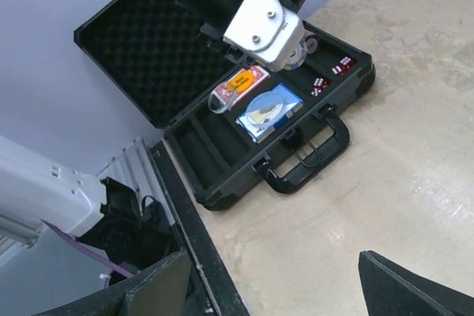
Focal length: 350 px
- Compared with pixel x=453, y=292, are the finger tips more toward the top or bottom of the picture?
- Top.
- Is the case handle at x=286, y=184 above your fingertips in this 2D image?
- Yep.
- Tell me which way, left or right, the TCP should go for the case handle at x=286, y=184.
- Right.
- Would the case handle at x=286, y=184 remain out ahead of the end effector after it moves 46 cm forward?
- Nope.
